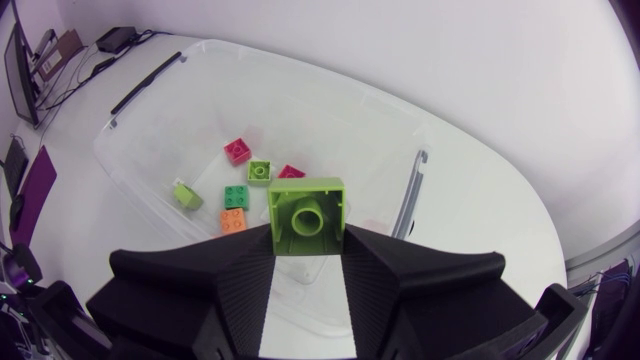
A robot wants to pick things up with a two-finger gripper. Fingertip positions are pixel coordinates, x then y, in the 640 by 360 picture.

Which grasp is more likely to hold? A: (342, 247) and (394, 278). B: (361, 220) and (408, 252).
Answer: B

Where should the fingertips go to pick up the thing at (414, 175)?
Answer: [[381, 189], [420, 206]]

